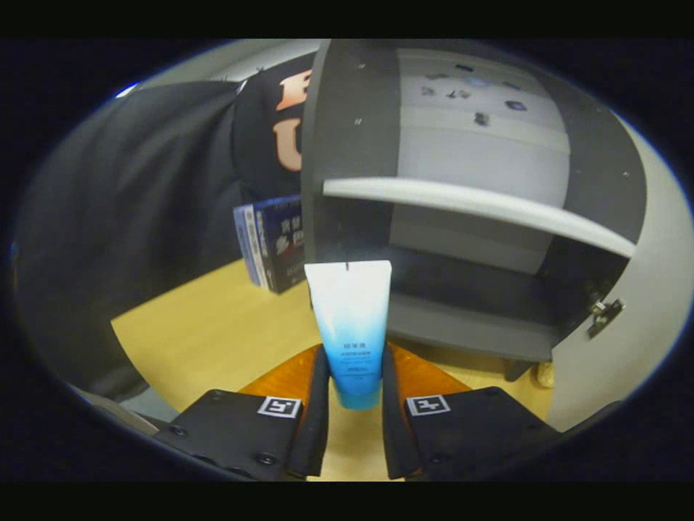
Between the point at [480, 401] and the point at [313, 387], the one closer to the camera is the point at [480, 401].
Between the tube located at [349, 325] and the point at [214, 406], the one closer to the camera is the point at [214, 406].
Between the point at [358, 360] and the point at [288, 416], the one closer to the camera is the point at [288, 416].
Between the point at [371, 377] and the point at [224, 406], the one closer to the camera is the point at [224, 406].
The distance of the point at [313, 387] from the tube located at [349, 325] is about 1.5 inches.
